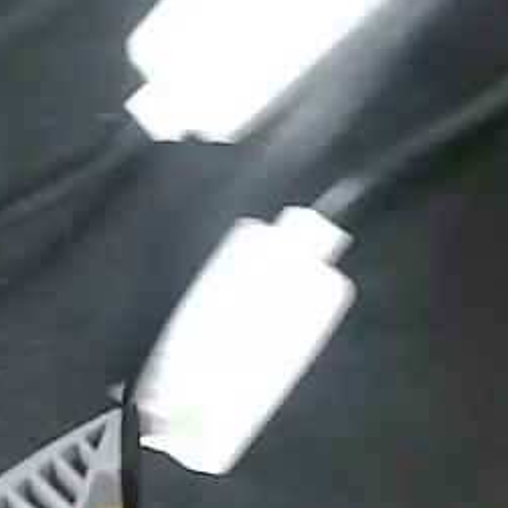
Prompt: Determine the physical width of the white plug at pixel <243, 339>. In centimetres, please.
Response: 3.0 cm

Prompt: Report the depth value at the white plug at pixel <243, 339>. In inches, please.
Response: 7.2 in

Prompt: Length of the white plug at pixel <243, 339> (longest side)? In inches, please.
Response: 2.3 in

